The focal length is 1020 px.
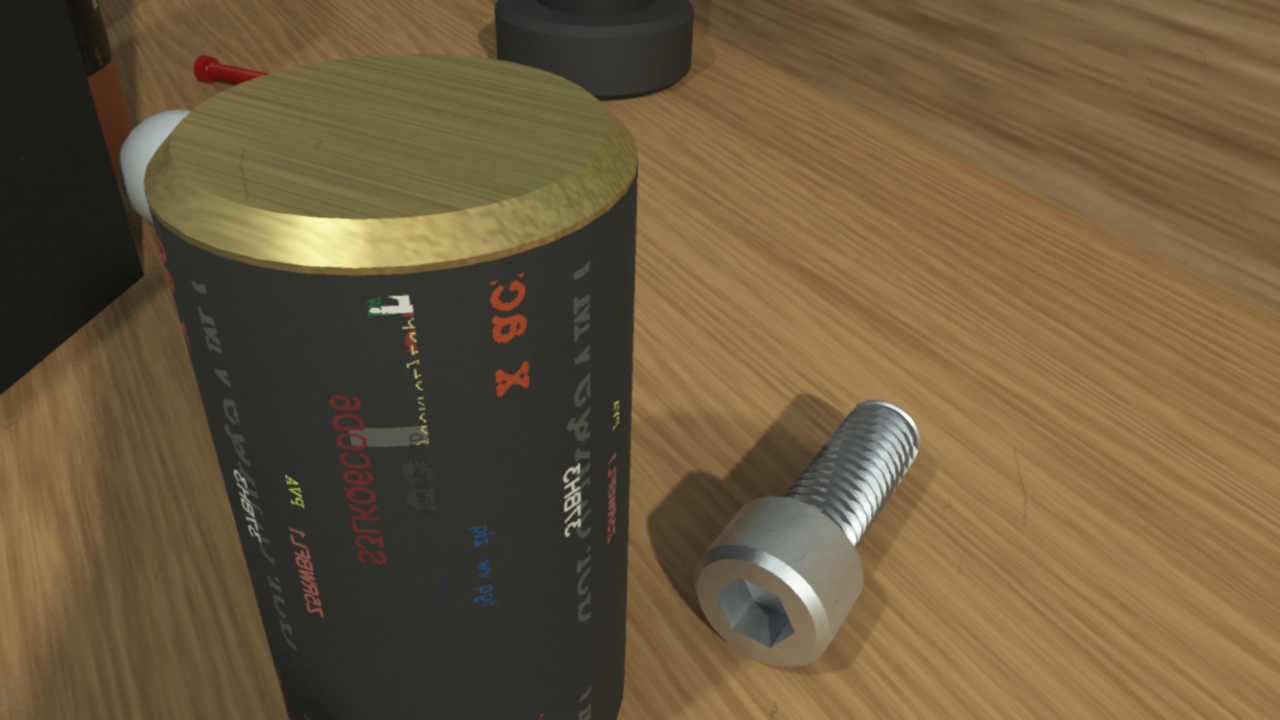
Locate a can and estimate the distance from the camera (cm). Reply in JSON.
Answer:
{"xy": [417, 376], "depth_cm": 12.5}

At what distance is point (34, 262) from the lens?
0.293 metres

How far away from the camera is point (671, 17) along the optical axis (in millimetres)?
481

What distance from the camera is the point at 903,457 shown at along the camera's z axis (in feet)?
0.805

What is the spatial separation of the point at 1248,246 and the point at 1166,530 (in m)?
0.140

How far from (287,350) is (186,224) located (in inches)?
0.74

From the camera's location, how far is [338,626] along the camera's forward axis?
15.1 cm

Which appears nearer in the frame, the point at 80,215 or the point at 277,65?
the point at 80,215

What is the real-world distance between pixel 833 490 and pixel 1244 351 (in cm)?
17.7

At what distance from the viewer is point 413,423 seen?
12.9cm

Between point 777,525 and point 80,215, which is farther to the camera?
point 80,215

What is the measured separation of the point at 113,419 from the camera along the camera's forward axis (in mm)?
279

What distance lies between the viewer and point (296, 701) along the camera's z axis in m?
0.173

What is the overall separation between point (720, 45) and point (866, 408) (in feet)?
1.169

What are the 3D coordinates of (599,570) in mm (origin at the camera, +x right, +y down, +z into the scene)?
(-7, 34, 166)

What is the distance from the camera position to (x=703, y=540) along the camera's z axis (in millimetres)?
247

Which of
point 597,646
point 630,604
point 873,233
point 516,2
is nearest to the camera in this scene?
point 597,646

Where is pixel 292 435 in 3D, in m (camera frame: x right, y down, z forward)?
(-0.044, 0.010, 0.131)
